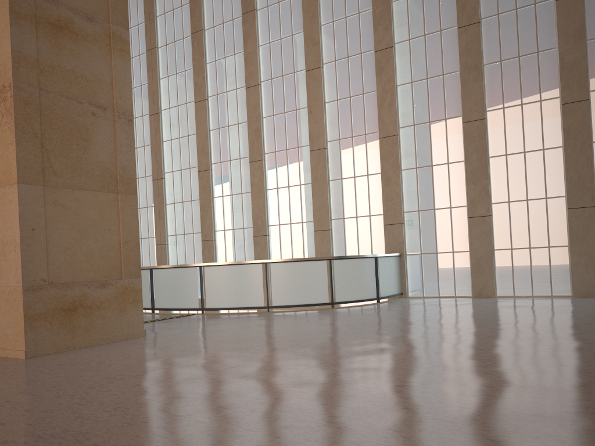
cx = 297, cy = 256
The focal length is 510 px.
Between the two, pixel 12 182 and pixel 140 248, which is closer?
pixel 12 182

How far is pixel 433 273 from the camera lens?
1976 centimetres

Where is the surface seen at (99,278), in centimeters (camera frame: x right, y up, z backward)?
(-456, -50, -1183)

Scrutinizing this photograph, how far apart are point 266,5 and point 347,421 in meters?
22.8

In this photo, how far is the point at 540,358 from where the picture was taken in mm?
7775

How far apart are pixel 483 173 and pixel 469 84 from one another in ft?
11.0

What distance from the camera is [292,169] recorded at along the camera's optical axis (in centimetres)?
2311

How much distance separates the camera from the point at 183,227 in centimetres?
2671

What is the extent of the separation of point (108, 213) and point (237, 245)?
12.8 m

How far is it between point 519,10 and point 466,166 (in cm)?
560

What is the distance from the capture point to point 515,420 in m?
5.00

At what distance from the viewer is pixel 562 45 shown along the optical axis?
56.3 feet

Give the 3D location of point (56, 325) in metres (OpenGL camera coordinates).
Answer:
(-5.09, -1.45, -10.86)

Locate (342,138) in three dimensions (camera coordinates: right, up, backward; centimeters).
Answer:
(190, 499, -2170)

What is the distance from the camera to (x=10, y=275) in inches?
413

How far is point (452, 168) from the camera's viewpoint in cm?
1931

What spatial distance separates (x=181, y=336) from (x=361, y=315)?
211 inches

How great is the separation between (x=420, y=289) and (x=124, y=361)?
13.3m

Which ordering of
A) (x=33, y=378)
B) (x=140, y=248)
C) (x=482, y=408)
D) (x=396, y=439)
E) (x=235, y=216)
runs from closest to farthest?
(x=396, y=439), (x=482, y=408), (x=33, y=378), (x=235, y=216), (x=140, y=248)

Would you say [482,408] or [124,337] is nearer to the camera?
[482,408]

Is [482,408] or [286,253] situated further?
[286,253]

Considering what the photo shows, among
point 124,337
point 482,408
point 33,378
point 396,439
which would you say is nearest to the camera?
point 396,439

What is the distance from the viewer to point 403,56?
20.2 meters
